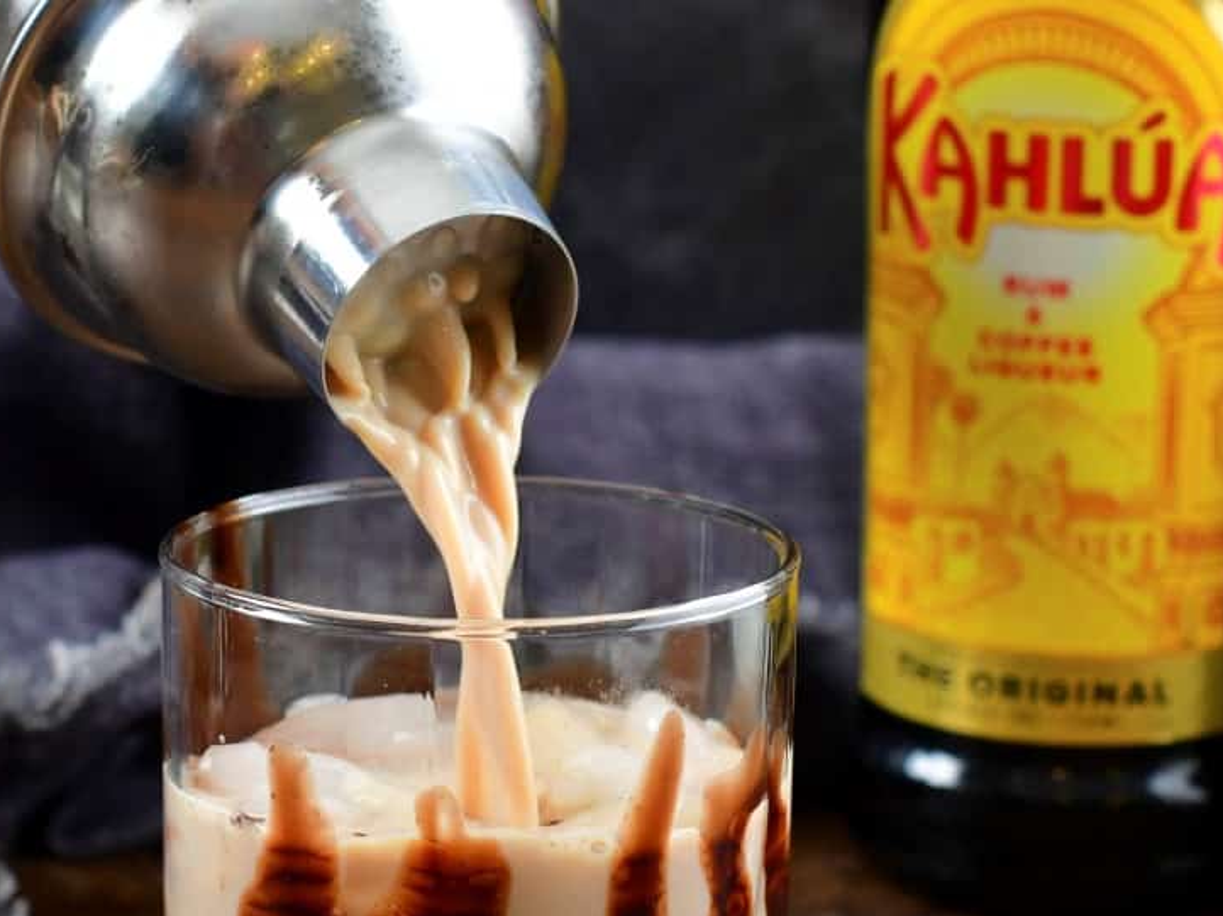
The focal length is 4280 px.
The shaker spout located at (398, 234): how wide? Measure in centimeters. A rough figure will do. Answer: It measures about 4 cm.
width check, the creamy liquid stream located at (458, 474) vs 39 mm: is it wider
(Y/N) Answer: N
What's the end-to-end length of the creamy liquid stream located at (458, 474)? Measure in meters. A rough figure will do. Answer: It measures roughly 0.08 m.
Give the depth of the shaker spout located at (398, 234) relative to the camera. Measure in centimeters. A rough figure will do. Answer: Looks like 53 cm.
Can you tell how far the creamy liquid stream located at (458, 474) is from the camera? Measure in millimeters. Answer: Estimated at 566 mm.
